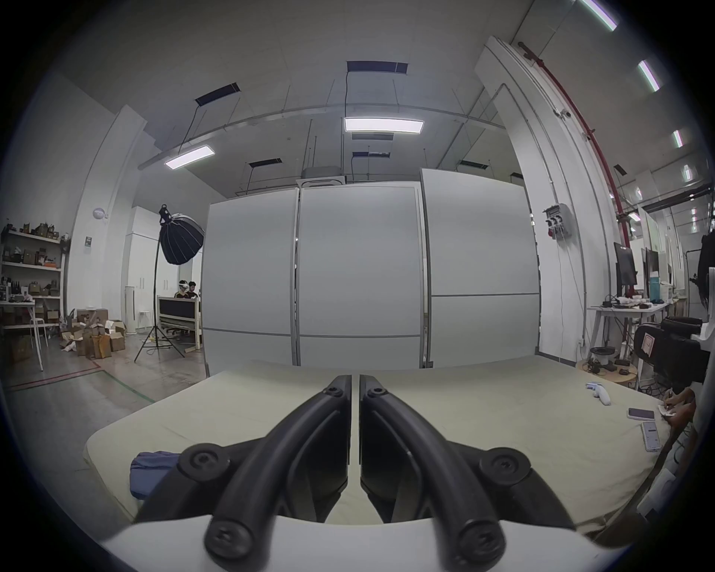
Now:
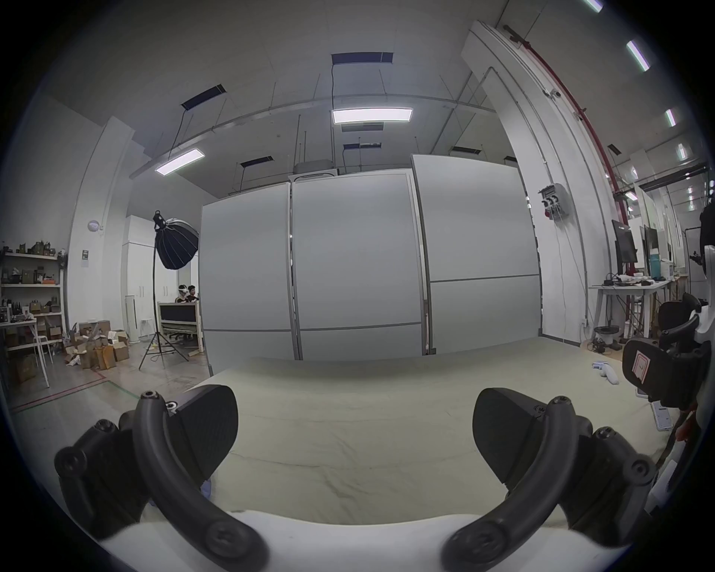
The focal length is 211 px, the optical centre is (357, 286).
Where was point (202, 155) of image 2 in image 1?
[212, 153]
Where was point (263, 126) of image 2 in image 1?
[274, 128]
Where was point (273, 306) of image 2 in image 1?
[274, 309]
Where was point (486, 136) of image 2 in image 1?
[494, 152]
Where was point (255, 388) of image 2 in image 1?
[250, 391]
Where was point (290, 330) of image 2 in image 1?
[289, 334]
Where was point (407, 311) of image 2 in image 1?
[407, 324]
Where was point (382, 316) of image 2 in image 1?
[381, 327]
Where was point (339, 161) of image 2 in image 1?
[348, 169]
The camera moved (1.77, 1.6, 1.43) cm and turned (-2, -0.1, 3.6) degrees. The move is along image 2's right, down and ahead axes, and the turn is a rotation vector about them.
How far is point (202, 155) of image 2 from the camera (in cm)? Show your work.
Match in image 1: (212, 153)
Lens distortion: too large to triangulate
Estimated depth ≈ 268.8 cm
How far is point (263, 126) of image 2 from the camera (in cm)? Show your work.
Match in image 1: (274, 128)
Lens distortion: too large to triangulate
Estimated depth ≈ 438.9 cm
